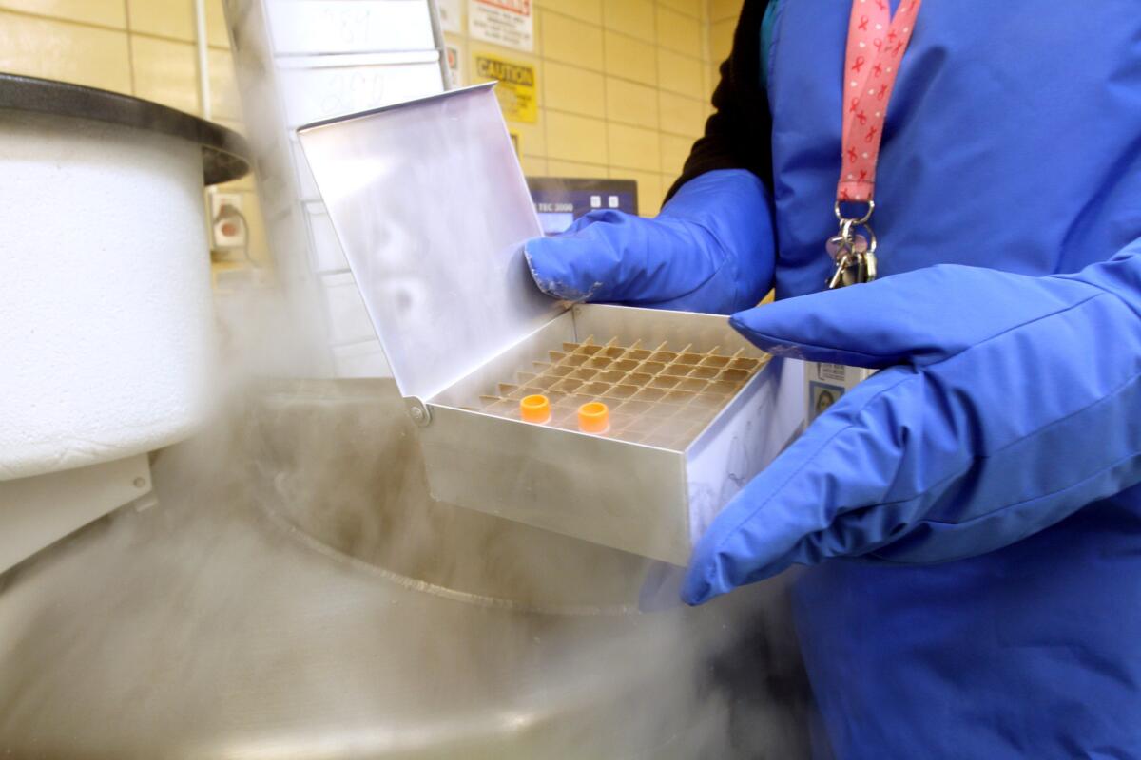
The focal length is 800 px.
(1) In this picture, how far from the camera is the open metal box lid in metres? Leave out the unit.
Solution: 0.343
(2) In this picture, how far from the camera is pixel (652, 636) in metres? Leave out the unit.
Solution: 0.379
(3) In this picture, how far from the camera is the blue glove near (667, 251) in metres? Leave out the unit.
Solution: 0.411
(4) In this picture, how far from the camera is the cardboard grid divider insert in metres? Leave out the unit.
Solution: 0.331
